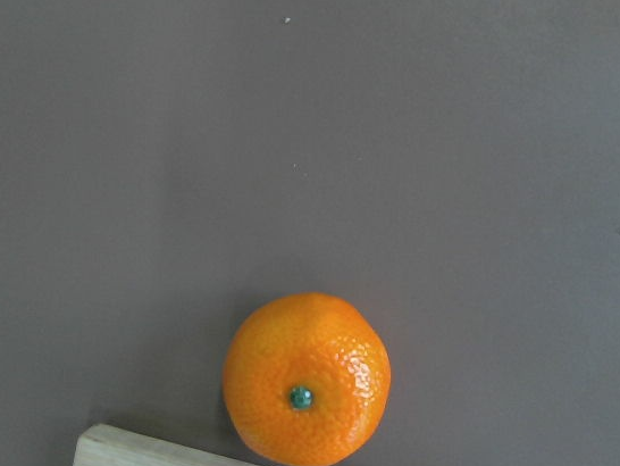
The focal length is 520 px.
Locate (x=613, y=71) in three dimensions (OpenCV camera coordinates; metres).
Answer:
(0.143, -0.076, 0.245)

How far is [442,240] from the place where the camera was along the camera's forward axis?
0.836 ft

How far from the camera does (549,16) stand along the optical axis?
24.9 cm

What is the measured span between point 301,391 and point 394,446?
0.265ft

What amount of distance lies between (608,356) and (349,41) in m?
0.196

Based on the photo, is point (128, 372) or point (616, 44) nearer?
point (616, 44)

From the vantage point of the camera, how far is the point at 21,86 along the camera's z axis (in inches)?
11.17

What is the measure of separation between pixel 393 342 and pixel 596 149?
0.438 feet

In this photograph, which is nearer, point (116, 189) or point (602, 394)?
point (602, 394)

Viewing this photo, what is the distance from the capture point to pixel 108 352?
277 millimetres

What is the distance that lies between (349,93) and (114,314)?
0.545 ft

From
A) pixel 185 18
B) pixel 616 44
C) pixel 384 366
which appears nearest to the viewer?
pixel 384 366

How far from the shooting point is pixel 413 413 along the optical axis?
0.841 feet

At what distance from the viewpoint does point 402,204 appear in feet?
0.844

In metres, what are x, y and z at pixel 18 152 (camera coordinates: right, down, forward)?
(-0.156, -0.043, 0.284)

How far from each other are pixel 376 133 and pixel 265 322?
0.108 metres

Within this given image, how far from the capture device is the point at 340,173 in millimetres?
261

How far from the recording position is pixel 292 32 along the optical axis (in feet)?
0.869

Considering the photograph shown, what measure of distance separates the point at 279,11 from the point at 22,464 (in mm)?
274

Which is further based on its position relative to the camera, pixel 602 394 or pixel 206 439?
pixel 206 439

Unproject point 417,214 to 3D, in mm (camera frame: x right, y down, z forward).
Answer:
(53, -9, 256)

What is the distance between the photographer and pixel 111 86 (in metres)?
0.277

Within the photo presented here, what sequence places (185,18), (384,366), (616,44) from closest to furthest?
(384,366)
(616,44)
(185,18)
